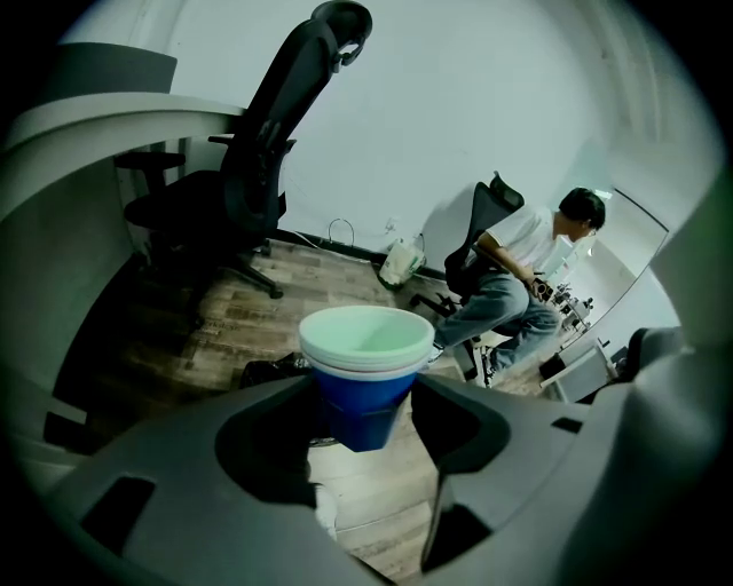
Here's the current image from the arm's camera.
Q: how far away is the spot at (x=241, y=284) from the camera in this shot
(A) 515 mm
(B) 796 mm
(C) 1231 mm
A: B
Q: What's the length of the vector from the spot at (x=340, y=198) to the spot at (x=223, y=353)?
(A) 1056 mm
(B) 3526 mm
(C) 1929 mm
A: A
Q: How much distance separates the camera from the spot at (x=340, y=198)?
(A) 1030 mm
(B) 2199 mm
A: A
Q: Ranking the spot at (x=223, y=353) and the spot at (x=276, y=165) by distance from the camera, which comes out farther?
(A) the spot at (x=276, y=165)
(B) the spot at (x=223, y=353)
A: B
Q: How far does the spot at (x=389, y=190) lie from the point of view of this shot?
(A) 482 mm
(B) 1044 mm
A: B
